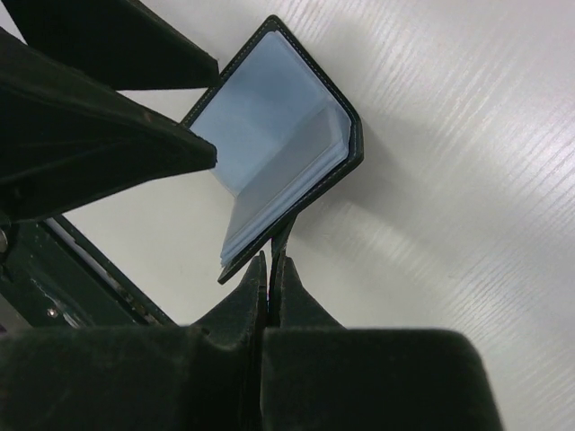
> What's the camera's distance to the surface at column 488, row 218 in inches?
8 inches
> What's the camera's distance to the surface at column 422, row 66 in inches?
8 inches
> What's the camera's distance to the surface at column 362, row 169 in inches?
9 inches
> What's the camera's distance to the surface at column 207, row 145 in inches?
6 inches
> What's the camera's distance to the surface at column 546, row 163 in inches?
7 inches
